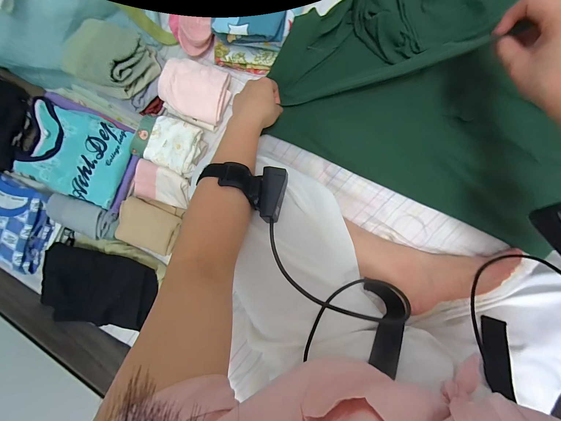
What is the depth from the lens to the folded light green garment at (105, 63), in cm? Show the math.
Edges: (71, 35), (154, 79)
Real size across the view ≈ 14.7 cm
Apparent size = √((154 - 71)² + (79 - 35)²) = 94 px
Focal length ≈ 250 px
Depth = focal length × real size / apparent size = 250 × 14.7 / 94 = 39.1 cm
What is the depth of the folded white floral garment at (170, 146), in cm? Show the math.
Edges: (149, 135), (200, 156)
Real size across the view ≈ 9.8 cm
Apparent size = √((200 - 149)² + (156 - 135)²) = 55 px
Depth = focal length × real size / apparent size = 250 × 9.8 / 55 = 44.5 cm
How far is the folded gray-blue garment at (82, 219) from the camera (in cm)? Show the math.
Edges: (46, 203), (115, 231)
Real size across the view ≈ 14.4 cm
Apparent size = √((115 - 46)² + (231 - 203)²) = 74 px
Depth = focal length × real size / apparent size = 250 × 14.4 / 74 = 48.6 cm
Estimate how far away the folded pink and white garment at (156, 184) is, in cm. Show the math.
Edges: (133, 176), (188, 190)
Real size across the view ≈ 10.3 cm
Apparent size = √((188 - 133)² + (190 - 176)²) = 57 px
Depth = focal length × real size / apparent size = 250 × 10.3 / 57 = 45.2 cm
